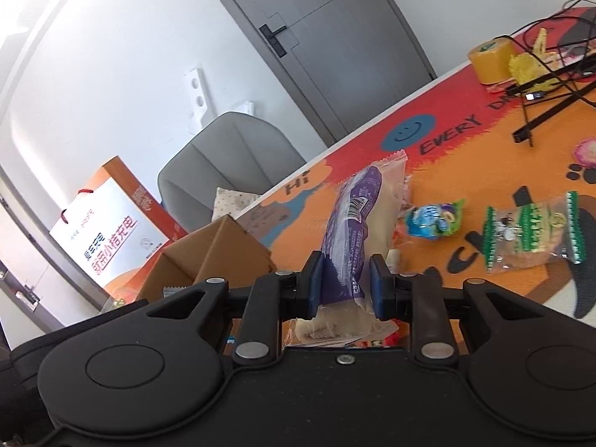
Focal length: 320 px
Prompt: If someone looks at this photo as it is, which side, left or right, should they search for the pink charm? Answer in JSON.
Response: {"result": "right"}

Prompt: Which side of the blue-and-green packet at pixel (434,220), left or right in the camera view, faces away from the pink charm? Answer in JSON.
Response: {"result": "left"}

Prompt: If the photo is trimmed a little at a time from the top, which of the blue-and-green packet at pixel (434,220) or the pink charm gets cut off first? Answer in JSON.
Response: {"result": "the pink charm"}

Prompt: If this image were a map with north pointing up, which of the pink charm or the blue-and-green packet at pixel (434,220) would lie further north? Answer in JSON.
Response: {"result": "the pink charm"}

